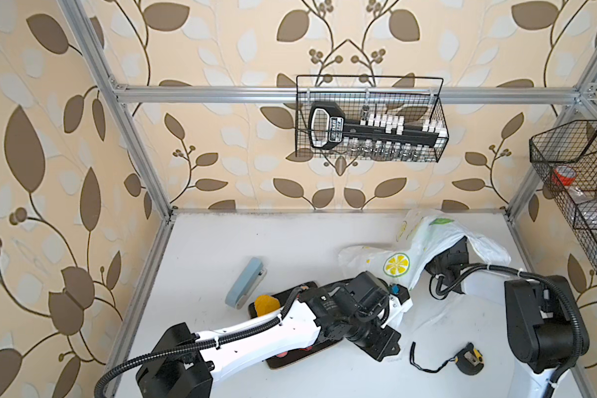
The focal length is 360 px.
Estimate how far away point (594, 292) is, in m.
0.912
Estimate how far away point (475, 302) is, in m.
0.901
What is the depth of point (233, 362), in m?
0.462
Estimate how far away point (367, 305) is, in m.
0.627
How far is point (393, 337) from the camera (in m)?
0.664
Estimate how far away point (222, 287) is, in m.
1.023
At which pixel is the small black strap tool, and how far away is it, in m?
(469, 361), 0.877 m
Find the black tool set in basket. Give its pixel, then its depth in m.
(383, 134), 0.832 m
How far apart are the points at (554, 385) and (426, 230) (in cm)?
40.9
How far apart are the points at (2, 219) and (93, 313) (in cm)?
33.3
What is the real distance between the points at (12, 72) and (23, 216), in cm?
26.0
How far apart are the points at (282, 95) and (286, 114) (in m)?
0.068
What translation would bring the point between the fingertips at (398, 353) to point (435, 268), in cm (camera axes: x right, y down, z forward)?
9.6, -17.5, 5.6
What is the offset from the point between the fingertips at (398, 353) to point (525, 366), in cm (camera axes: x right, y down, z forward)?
15.6, -3.6, -19.0
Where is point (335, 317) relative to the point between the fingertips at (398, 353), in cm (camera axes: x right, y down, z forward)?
-14.0, -11.1, -18.9
